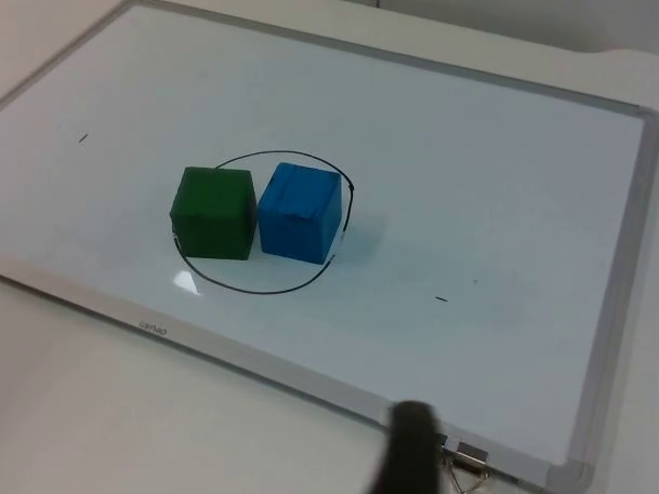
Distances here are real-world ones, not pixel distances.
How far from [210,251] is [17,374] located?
15.5 cm

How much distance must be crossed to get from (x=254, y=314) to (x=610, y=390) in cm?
24.2

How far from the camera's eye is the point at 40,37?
734mm

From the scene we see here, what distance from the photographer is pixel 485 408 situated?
415 millimetres

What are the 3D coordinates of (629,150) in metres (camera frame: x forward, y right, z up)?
(0.573, 0.256, 0.082)

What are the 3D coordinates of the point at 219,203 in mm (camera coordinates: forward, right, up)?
(474, -79, 31)

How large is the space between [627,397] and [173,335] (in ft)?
0.996

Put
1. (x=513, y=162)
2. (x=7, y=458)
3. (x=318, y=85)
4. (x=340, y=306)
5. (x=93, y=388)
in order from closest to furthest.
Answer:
(x=7, y=458), (x=93, y=388), (x=340, y=306), (x=513, y=162), (x=318, y=85)

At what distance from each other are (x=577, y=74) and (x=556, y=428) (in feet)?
1.307

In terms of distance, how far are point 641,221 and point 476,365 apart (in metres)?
0.195

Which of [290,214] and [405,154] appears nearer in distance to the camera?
[290,214]

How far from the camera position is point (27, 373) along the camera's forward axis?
0.446 metres

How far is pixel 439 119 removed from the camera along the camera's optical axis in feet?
2.005

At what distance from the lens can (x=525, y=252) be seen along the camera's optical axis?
50.1 cm

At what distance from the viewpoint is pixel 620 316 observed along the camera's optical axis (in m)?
0.462

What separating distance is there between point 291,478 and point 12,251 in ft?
0.957

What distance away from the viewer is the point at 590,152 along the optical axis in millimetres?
574

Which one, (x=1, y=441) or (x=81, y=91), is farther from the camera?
(x=81, y=91)

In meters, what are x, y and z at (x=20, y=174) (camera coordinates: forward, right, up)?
(0.578, -0.268, 0.063)

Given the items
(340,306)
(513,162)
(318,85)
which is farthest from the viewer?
(318,85)

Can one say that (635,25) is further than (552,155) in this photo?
Yes

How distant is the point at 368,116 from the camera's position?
617 mm

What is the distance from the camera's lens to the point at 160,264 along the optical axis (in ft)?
1.654
